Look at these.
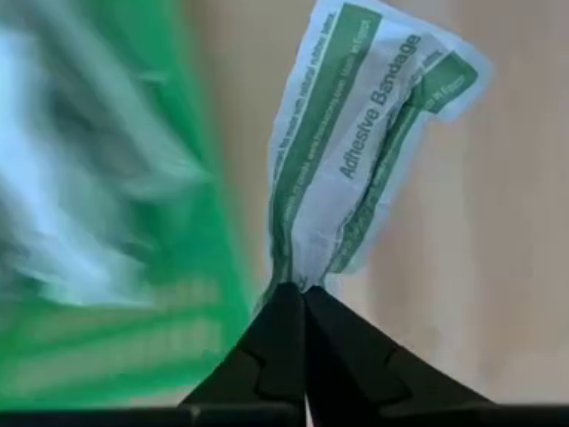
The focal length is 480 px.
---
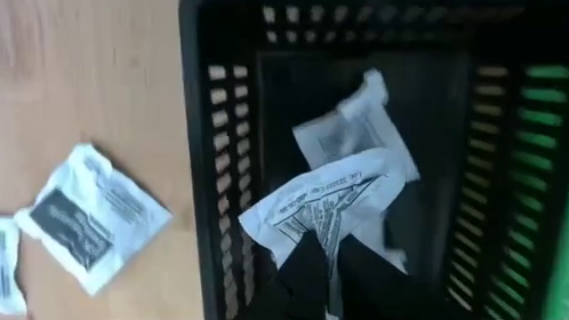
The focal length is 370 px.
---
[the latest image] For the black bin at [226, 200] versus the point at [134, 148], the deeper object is the point at [134, 148].
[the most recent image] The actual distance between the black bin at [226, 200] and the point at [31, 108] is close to 0.10m.
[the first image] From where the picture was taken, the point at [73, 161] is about 0.15m away.
